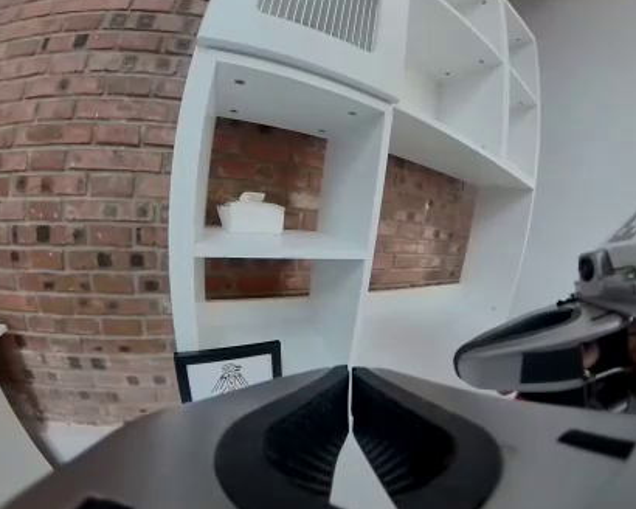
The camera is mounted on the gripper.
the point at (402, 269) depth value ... 86 cm.
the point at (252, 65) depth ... 25 cm.
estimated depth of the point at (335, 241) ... 44 cm.
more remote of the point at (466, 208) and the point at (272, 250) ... The point at (466, 208).
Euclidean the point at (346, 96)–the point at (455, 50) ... 51 cm.
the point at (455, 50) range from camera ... 46 cm.
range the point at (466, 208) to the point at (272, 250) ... 100 cm.
